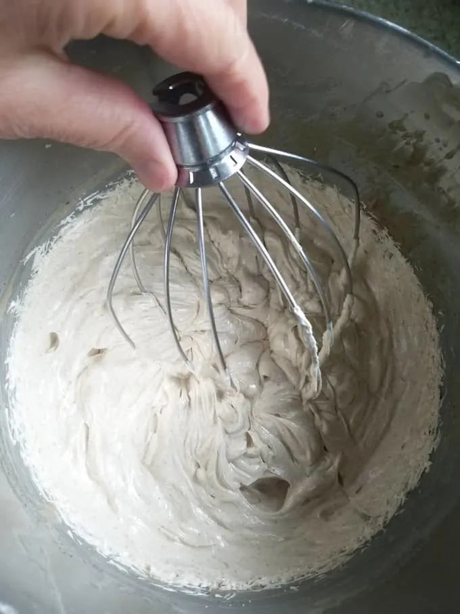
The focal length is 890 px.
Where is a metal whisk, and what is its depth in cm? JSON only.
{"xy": [212, 167], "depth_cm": 32.6}
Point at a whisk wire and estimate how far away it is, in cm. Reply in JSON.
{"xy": [278, 278], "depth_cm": 35.1}
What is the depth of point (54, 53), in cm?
28.8
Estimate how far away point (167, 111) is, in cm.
31.2
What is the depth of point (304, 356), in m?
0.434
